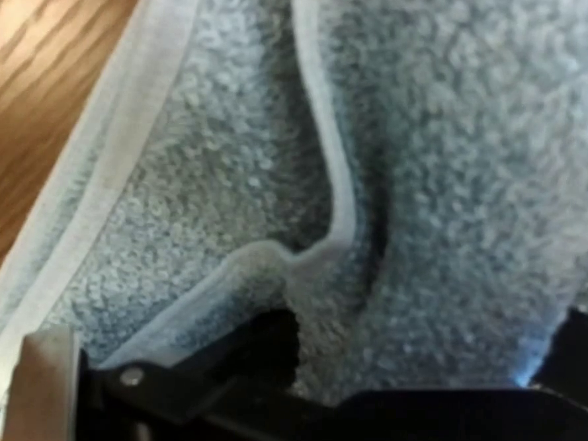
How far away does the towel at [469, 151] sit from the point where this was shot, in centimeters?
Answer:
8.2
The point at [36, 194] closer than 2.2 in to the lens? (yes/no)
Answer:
No
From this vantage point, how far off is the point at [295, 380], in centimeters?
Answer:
12.0
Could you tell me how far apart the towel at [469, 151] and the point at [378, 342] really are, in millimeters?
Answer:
41
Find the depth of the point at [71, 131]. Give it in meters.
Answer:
0.116
